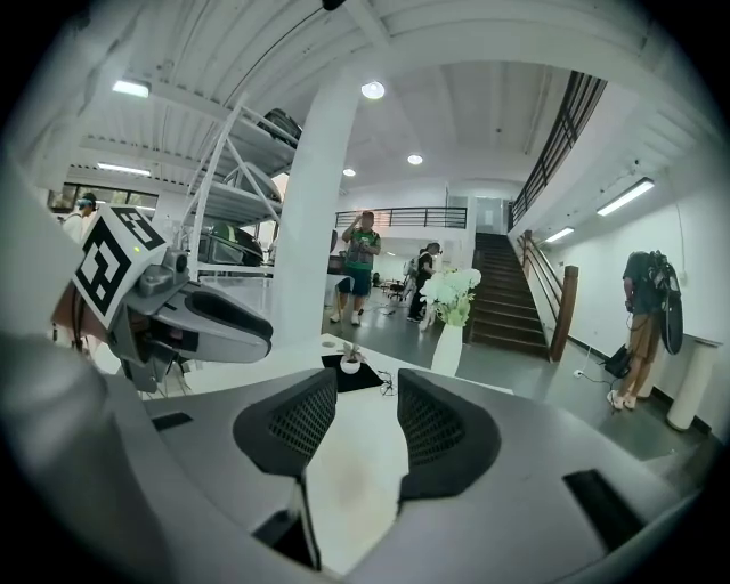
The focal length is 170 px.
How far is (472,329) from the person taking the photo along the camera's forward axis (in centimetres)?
223.4

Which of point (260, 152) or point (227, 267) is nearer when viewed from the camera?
point (227, 267)

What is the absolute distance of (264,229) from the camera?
4668 millimetres

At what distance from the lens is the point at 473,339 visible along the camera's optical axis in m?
2.235

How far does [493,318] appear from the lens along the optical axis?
7.723 feet

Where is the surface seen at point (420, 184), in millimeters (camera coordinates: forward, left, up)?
(5931, -2024, 3922)

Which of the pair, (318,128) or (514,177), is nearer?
(318,128)

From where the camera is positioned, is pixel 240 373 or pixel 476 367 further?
pixel 476 367

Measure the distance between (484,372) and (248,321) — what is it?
1997mm

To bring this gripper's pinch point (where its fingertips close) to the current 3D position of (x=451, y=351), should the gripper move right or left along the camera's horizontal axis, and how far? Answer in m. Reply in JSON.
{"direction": "right", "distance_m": 0.238}

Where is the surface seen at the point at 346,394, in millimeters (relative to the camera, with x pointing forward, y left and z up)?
(416, 58, -290)

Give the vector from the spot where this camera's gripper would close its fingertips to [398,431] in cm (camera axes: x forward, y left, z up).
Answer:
(19.8, -7.4, -26.2)

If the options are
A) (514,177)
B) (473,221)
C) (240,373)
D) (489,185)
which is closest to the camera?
(240,373)

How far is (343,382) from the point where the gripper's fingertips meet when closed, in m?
0.422

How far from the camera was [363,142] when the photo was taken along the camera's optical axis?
15.615 feet

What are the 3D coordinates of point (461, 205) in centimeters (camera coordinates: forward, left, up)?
(532.1, -329.4, 282.2)

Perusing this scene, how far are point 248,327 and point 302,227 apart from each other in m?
0.846

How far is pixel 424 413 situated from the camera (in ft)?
0.246

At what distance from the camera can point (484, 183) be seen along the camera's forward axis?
4831mm

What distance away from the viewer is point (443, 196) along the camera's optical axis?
559.3 cm

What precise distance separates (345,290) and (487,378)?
1.849 m

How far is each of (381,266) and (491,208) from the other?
4478mm

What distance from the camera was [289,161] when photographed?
1101mm

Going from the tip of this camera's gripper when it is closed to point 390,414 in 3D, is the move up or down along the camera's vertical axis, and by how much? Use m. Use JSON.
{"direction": "down", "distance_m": 0.256}

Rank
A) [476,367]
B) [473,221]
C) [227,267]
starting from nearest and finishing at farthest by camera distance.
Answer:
[227,267]
[476,367]
[473,221]

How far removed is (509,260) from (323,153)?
4.473m

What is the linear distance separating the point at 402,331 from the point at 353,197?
21.622 ft
